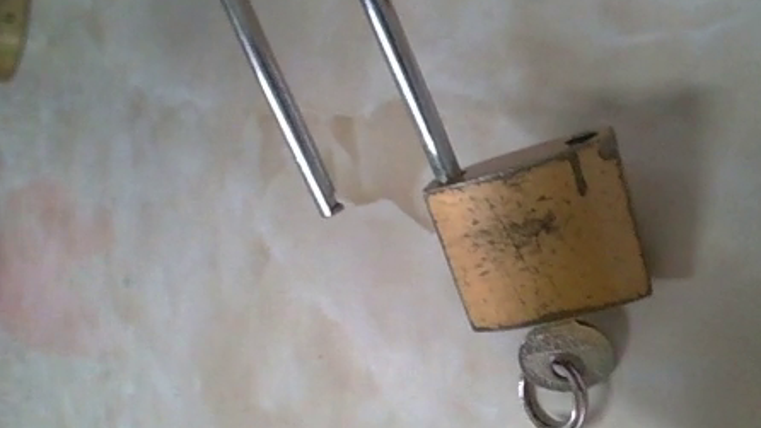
Q: Does the key have a width larger than 3 cm? Reply YES or NO.
A: NO
Q: Down or up in the picture: which way must the brass padlock go to end up at the key?
A: down
Q: Toward which side of the image, left or right, must the key move to be horizontally centred?
A: left
